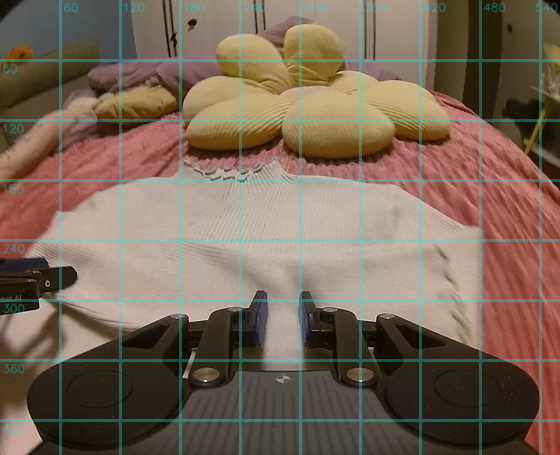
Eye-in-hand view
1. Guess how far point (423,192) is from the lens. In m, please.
Around 0.227 meters
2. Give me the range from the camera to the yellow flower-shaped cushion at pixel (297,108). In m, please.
Around 0.329 meters
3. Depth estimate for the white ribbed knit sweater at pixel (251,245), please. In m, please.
Around 0.188 meters
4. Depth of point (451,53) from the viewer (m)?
Around 2.174 meters
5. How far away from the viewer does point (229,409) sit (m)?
Around 0.045 meters
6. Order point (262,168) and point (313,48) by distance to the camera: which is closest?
Point (262,168)
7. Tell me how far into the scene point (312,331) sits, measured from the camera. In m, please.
Around 0.092 meters
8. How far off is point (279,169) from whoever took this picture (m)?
Around 0.273 meters
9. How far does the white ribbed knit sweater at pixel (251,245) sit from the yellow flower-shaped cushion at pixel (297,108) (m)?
Around 0.235 meters
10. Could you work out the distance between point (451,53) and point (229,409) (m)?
Around 3.847 meters
